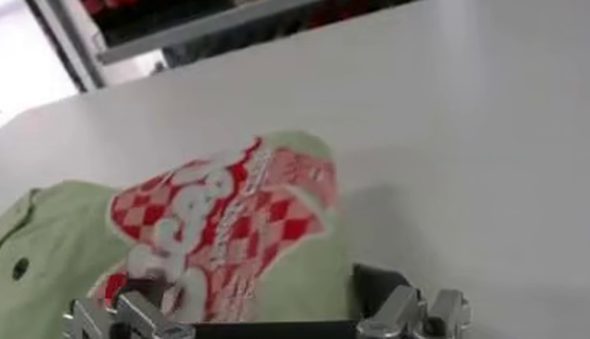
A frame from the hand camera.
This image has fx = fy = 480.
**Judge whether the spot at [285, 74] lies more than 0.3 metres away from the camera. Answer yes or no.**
yes

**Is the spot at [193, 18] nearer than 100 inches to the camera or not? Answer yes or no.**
yes

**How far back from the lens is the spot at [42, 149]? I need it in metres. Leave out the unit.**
0.563

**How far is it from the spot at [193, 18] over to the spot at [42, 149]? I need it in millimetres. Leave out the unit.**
719

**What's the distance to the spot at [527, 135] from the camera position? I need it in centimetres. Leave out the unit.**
28.0

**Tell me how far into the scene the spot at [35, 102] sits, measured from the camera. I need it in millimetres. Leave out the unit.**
2481

